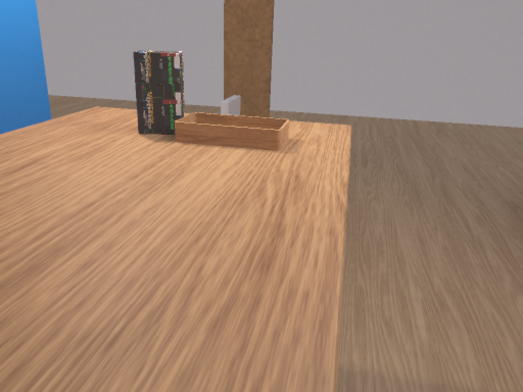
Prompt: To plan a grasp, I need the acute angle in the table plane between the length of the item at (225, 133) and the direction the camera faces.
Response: Roughly 79 deg

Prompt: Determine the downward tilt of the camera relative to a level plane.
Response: Roughly 21 deg

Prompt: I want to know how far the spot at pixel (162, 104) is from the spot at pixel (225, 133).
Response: Roughly 14 cm

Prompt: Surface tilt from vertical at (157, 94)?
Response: Roughly 0 deg

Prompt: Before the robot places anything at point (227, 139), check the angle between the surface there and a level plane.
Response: Roughly 90 deg

